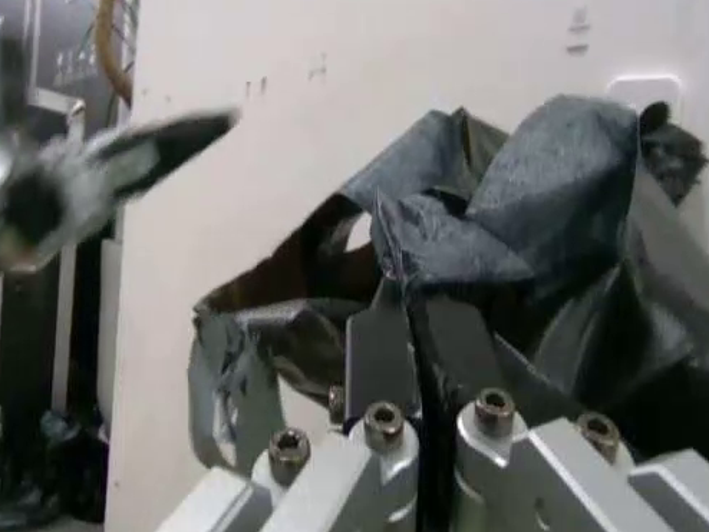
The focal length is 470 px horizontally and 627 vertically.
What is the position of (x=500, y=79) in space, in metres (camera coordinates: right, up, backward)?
(0.137, 0.131, -0.437)

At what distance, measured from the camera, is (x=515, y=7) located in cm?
43.2

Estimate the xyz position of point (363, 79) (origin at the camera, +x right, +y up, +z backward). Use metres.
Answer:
(0.011, 0.161, -0.543)

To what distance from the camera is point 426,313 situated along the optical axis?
122mm

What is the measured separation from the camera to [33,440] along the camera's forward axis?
3.614 feet

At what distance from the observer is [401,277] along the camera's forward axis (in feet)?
0.440

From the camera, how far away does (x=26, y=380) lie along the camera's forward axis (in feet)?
3.574

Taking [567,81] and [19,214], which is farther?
[567,81]

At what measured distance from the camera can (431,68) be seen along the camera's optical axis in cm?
48.6

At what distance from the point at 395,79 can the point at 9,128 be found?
36.0 centimetres

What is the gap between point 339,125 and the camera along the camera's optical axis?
56.4 centimetres

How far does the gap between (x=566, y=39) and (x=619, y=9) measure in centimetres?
4.2

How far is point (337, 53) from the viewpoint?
1.877 ft

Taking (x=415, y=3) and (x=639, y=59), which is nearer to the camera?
(x=639, y=59)

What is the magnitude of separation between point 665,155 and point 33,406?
4.277ft

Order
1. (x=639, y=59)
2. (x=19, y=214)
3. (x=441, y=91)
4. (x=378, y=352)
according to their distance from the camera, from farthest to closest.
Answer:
(x=441, y=91), (x=639, y=59), (x=19, y=214), (x=378, y=352)

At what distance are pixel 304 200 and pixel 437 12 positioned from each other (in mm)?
226

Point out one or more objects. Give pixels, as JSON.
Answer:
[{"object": "garbage bag", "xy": [576, 231]}]
